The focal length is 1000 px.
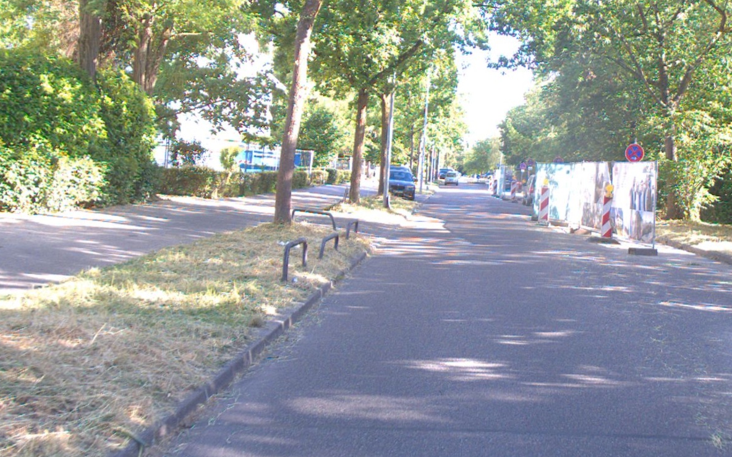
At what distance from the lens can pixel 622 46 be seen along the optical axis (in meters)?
39.9

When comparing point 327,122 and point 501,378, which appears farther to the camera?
point 327,122

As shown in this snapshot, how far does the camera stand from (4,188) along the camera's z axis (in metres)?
19.0

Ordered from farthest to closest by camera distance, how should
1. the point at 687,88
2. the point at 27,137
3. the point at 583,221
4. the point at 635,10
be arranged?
the point at 635,10
the point at 687,88
the point at 583,221
the point at 27,137

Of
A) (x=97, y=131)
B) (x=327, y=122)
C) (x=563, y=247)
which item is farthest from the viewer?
(x=327, y=122)

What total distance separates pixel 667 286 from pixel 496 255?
16.2 feet

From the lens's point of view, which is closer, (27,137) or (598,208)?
(27,137)

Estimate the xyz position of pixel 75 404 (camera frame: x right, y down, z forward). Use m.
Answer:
(-1.58, 0.91, 5.61)

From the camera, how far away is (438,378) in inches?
300

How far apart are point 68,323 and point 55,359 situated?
1.11 metres

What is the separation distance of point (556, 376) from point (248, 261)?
6.64 meters

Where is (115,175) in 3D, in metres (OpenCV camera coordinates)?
(-5.64, -1.16, 22.91)

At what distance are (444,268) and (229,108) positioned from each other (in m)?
23.9

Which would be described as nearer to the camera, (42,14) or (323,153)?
(42,14)

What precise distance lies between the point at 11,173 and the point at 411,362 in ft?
42.4

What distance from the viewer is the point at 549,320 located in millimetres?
10615

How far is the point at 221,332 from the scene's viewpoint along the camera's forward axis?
818cm

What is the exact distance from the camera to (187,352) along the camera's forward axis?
7.43 m

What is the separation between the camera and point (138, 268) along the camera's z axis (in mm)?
12150

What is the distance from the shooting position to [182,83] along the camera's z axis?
120 ft

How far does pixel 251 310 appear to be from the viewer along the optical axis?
32.0 feet

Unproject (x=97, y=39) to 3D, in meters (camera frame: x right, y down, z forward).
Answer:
(-6.32, -4.28, 23.86)

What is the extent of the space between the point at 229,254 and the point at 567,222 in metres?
20.0
